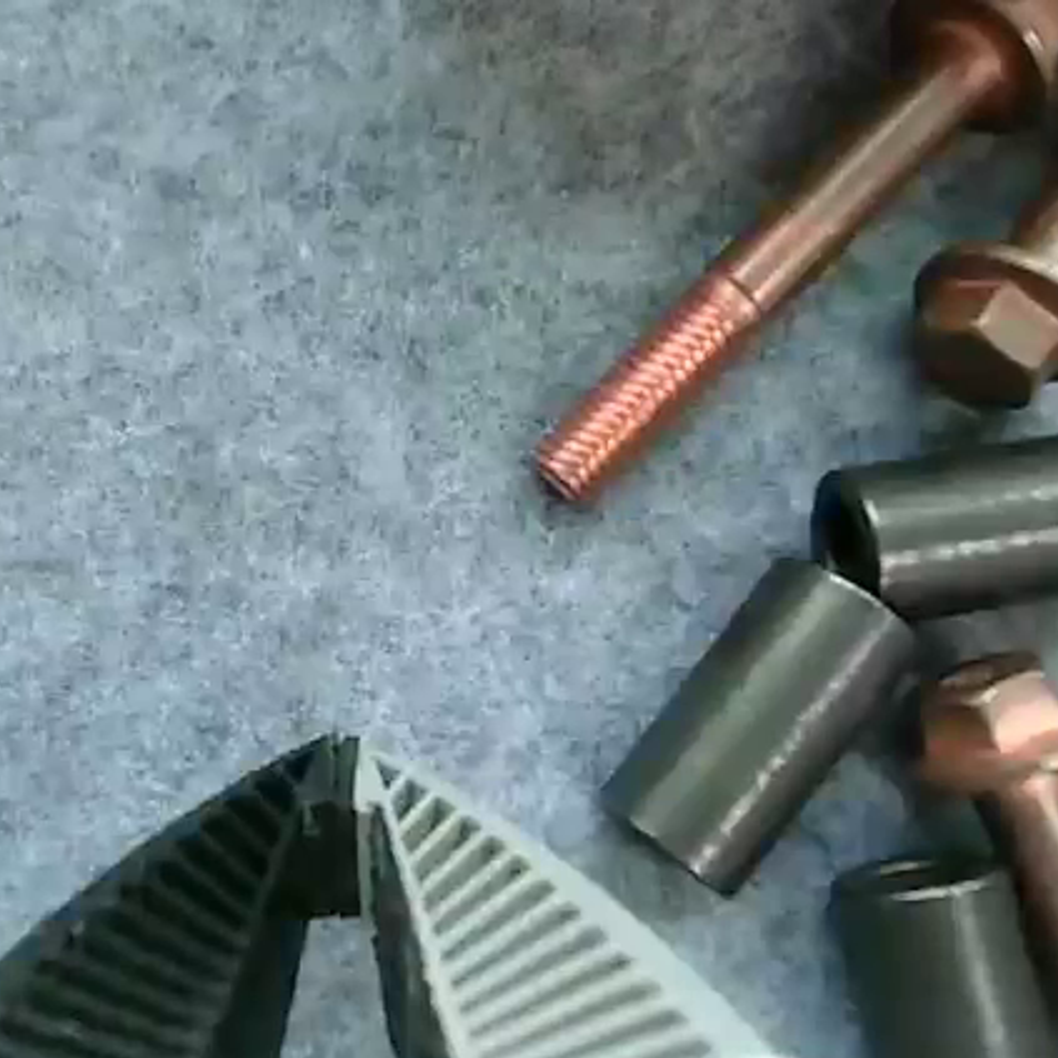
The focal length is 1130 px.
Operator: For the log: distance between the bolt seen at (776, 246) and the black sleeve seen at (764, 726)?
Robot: 2 in
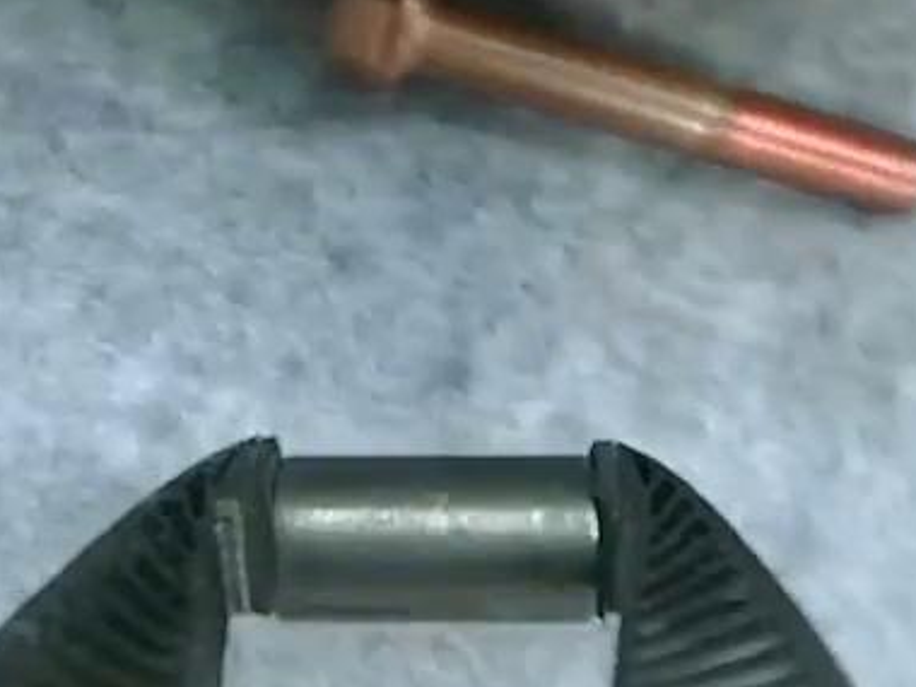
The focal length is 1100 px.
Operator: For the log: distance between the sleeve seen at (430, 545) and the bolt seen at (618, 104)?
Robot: 2 in
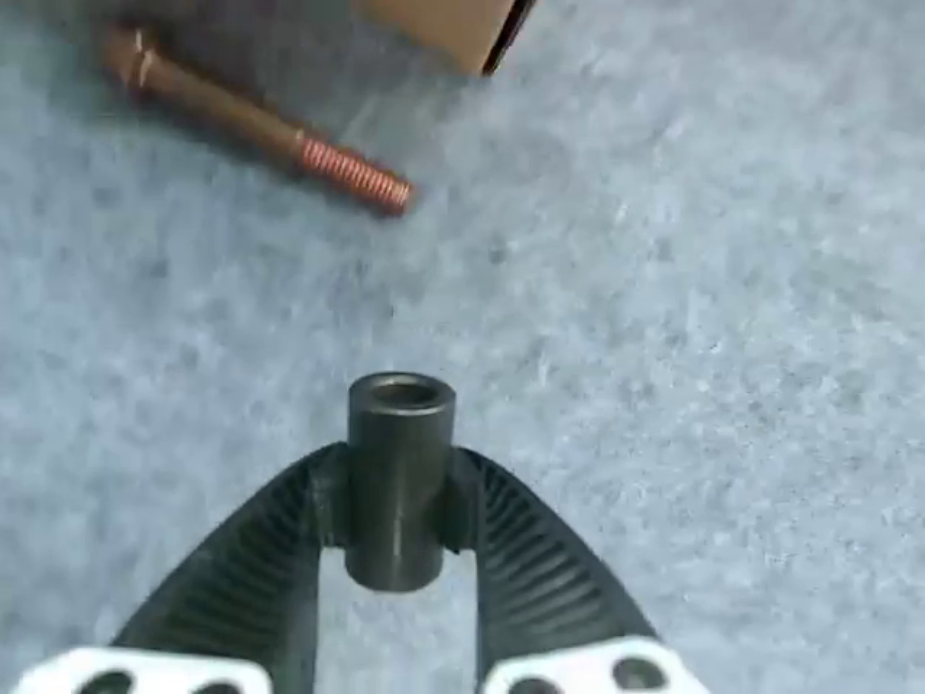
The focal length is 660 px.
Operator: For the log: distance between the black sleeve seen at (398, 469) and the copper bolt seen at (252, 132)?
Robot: 3 in
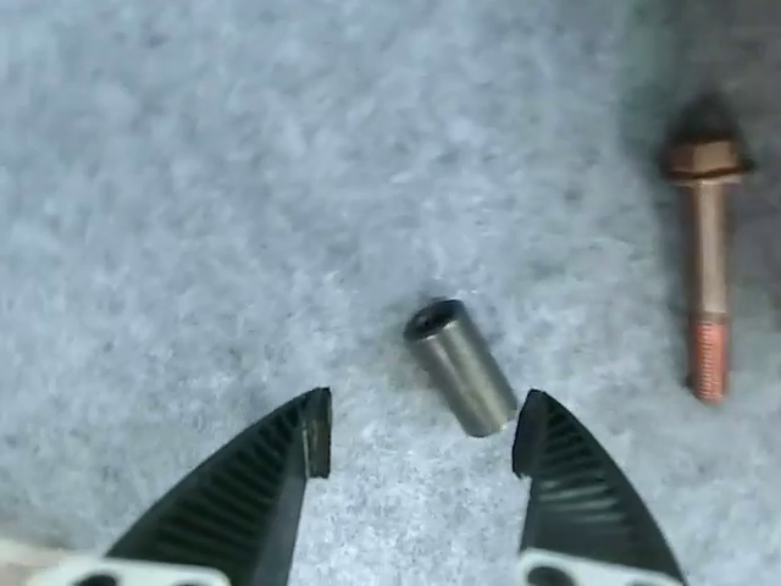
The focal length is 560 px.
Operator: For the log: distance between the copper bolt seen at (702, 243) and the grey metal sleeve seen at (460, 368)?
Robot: 3 in
